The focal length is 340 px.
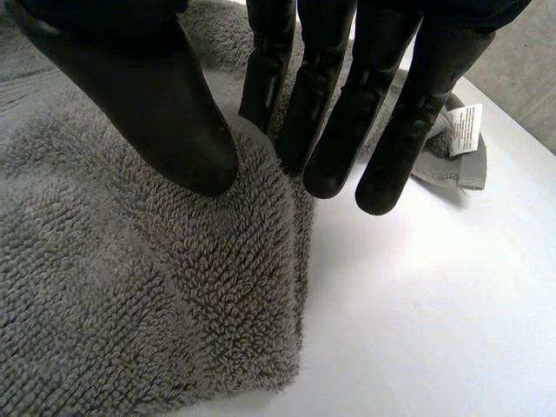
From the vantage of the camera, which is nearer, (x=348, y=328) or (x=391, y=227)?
(x=348, y=328)

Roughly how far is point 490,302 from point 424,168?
0.114 m

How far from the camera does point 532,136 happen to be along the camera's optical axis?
21.37 inches

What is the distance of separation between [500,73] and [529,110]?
0.080 metres

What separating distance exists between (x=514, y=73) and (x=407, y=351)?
586 mm

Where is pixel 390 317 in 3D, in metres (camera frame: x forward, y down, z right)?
(0.180, 0.059, 0.061)

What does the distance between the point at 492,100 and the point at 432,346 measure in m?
0.567

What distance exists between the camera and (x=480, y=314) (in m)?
0.207

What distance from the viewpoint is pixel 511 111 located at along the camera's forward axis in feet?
1.871

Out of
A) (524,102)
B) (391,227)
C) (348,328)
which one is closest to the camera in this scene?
(348,328)

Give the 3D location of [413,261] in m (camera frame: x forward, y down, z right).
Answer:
(0.213, 0.035, 0.087)

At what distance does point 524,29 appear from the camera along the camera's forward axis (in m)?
0.541

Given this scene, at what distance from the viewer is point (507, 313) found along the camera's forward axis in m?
0.218

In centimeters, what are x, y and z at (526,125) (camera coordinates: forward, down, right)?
(55.5, -13.1, 41.2)

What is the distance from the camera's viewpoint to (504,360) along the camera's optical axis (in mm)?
191

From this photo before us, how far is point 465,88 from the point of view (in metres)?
0.578

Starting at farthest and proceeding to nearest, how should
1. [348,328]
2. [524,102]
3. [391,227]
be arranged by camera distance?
1. [524,102]
2. [391,227]
3. [348,328]

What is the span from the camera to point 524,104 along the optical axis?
1.820 feet

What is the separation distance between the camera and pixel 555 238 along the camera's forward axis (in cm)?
32.4

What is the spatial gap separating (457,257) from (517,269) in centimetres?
6.3

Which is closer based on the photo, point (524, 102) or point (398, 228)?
point (398, 228)

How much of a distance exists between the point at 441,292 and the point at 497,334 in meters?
0.040
